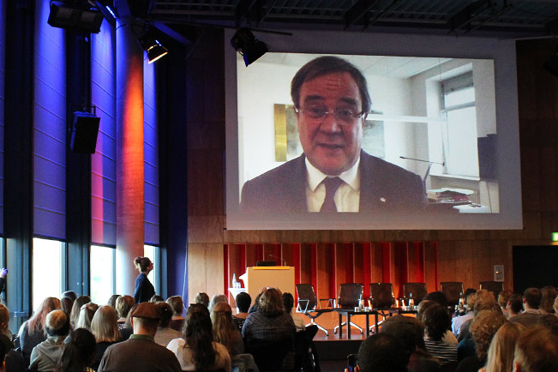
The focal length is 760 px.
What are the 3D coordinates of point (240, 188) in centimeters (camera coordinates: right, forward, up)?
(-82, 1590, -5)

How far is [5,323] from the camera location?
4826mm

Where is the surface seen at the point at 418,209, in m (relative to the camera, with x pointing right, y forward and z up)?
(2.98, 16.65, -0.52)

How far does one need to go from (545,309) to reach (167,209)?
10526 mm

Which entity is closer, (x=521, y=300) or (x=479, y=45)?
(x=521, y=300)

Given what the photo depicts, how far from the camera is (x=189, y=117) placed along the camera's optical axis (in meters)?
17.0

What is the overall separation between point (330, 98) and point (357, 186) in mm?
1972

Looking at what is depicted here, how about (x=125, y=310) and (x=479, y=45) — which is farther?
(x=479, y=45)

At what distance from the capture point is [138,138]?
1384 cm

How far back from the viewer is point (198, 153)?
55.6 feet

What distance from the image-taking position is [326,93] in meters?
16.4

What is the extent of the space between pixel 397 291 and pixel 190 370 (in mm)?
12611

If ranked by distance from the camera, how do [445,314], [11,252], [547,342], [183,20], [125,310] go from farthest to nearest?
[183,20] → [11,252] → [125,310] → [445,314] → [547,342]

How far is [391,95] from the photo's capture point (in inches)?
659

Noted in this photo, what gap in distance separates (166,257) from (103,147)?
357 cm

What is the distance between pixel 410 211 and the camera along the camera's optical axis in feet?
54.5

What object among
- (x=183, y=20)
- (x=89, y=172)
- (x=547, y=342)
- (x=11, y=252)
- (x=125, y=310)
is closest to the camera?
(x=547, y=342)

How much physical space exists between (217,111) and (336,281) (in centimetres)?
470

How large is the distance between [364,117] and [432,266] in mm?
3881

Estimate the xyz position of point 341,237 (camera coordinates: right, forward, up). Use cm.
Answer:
(138, 1708, -114)

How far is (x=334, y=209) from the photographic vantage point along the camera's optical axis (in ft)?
53.4

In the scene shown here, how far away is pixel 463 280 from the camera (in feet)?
57.8

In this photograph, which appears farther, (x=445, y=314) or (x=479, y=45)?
(x=479, y=45)
